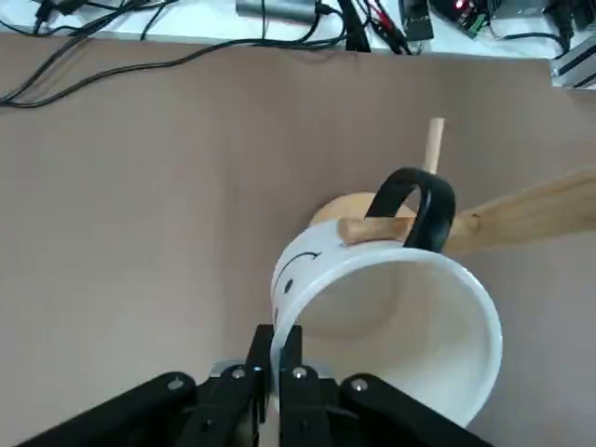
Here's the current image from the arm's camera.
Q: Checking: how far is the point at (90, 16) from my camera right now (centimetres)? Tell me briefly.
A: About 41.9 centimetres from the camera.
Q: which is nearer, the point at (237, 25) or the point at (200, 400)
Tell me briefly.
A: Should be the point at (200, 400).
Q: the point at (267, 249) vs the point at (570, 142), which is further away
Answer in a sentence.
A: The point at (570, 142) is farther.
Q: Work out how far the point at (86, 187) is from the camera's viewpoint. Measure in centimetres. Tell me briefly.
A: About 37.6 centimetres.
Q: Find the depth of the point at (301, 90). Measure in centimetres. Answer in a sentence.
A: Its depth is about 42.5 centimetres.
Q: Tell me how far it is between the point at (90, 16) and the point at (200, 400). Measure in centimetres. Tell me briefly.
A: Straight line: 48.6 centimetres.
